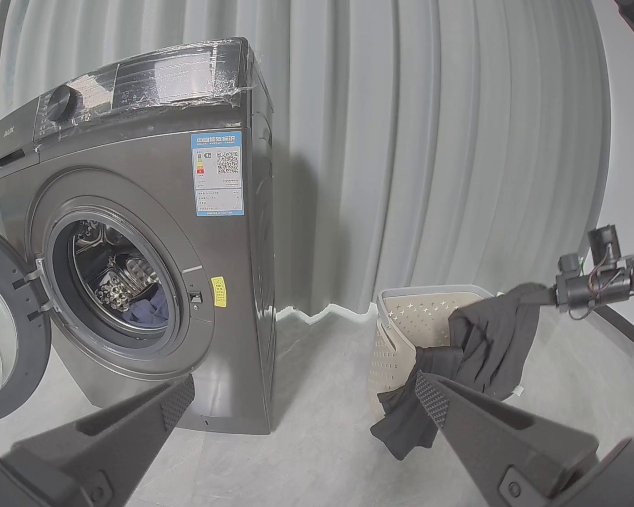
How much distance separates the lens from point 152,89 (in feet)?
0.735

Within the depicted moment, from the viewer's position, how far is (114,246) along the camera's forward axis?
0.599 metres

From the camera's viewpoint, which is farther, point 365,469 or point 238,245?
point 365,469

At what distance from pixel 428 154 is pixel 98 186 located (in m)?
0.990

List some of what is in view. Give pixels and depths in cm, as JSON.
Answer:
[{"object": "drum", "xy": [137, 306], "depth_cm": 51.0}, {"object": "grey washing machine", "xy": [165, 212], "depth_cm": 29.8}]

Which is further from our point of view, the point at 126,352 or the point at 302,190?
the point at 302,190

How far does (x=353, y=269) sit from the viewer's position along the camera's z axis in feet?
3.397

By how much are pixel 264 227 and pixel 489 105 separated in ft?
3.687

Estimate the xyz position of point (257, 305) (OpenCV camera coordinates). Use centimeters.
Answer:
(-9.8, 8.6, 37.6)

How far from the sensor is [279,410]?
62.6 cm

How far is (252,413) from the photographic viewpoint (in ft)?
1.578

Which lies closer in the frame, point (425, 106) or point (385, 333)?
point (385, 333)

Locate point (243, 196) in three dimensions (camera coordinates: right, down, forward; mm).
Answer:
(-97, -77, 301)

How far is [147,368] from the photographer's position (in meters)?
0.410

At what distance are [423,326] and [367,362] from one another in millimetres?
263

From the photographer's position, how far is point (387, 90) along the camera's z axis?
0.729 metres

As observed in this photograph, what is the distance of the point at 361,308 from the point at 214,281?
0.856 meters

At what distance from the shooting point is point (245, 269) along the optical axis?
1.117ft
